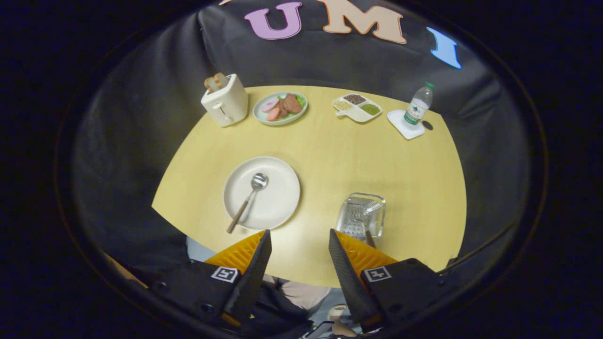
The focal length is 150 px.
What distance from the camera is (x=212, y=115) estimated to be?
444mm

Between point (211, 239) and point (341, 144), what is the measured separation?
480mm

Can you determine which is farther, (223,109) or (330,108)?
(330,108)

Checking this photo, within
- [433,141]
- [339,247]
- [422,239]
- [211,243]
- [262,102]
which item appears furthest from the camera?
[262,102]

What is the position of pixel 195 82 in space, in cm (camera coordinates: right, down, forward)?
(-66.3, -64.4, 57.5)

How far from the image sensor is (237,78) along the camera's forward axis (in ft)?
1.498

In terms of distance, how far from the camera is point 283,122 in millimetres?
465

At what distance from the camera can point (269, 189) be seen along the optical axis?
1.240 ft

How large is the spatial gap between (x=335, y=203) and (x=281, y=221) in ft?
0.431

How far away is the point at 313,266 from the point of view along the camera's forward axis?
28.9cm

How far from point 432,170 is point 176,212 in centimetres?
85.1

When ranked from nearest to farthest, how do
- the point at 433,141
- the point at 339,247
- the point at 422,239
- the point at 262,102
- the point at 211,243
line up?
1. the point at 339,247
2. the point at 422,239
3. the point at 211,243
4. the point at 433,141
5. the point at 262,102

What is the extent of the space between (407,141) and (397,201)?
240 mm

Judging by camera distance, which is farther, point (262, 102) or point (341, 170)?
point (262, 102)

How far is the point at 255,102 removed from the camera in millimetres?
573

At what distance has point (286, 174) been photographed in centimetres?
38.6

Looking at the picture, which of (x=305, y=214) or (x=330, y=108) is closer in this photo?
(x=305, y=214)

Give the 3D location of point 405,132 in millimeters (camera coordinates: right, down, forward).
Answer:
(338, -168, 422)

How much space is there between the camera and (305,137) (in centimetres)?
45.1

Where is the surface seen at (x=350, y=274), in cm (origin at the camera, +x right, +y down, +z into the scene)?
(2.8, 7.1, 7.4)

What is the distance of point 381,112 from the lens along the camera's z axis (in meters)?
0.478

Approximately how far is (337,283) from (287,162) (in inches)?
14.87

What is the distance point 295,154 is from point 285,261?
32.1 centimetres
